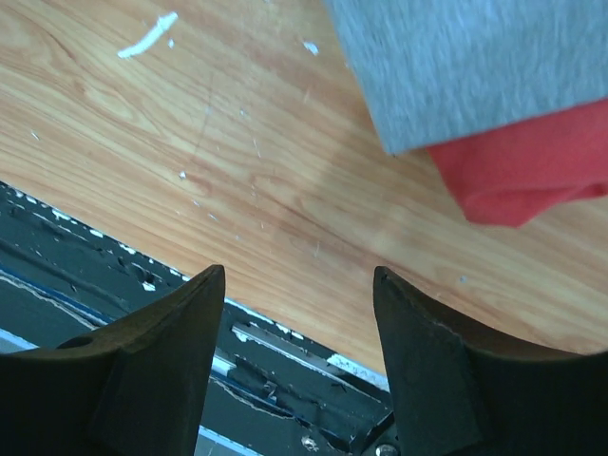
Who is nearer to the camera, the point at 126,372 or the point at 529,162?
point at 126,372
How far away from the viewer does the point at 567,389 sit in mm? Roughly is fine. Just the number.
46
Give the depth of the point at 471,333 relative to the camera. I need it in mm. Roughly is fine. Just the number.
81
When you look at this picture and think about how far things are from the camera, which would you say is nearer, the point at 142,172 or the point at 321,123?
point at 321,123
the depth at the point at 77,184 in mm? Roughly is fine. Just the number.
198
